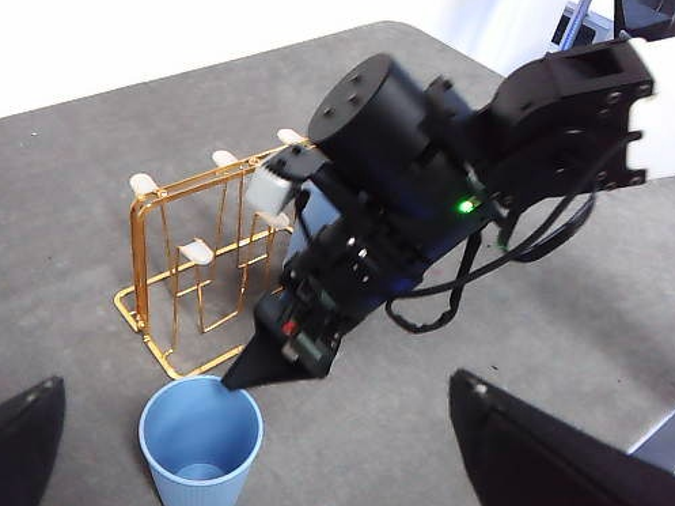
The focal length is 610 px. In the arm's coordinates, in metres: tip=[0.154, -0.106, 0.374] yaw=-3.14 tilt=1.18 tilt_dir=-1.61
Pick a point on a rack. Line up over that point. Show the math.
Rack: at (209, 256)
Where the gripper would land: below the image
Error right in the image ~ -0.021 m
Error up in the image ~ 0.284 m
Image right, in the arm's axes = (cos(yaw), sin(yaw)) = (cos(-3.14), sin(-3.14)) = (-1.000, -0.002)
Image up, in the arm's axes = (-sin(yaw), cos(yaw)) = (0.002, -1.000)
Move = error right * image right + error up * image up = -0.021 * (-1.000, -0.002) + 0.284 * (0.002, -1.000) = (0.022, -0.284) m
Target = tip + move = (0.154, -0.106) + (0.022, -0.284) = (0.176, -0.390) m
Length of the move = sqrt(0.022**2 + (-0.284)**2) = 0.285 m
Lined up to begin with (within 0.02 m)? 0.285 >= 0.02, so no
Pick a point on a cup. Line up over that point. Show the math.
Cup: at (201, 452)
Where the gripper would land: below the image
Error right in the image ~ -0.019 m
Error up in the image ~ 0.183 m
Image right, in the arm's axes = (cos(yaw), sin(yaw)) = (cos(-3.14), sin(-3.14)) = (-1.000, -0.002)
Image up, in the arm's axes = (-sin(yaw), cos(yaw)) = (0.002, -1.000)
Move = error right * image right + error up * image up = -0.019 * (-1.000, -0.002) + 0.183 * (0.002, -1.000) = (0.019, -0.183) m
Target = tip + move = (0.154, -0.106) + (0.019, -0.183) = (0.173, -0.289) m
Length of the move = sqrt(0.019**2 + (-0.183)**2) = 0.184 m
Lined up to begin with (within 0.02 m)? 0.184 >= 0.02, so no
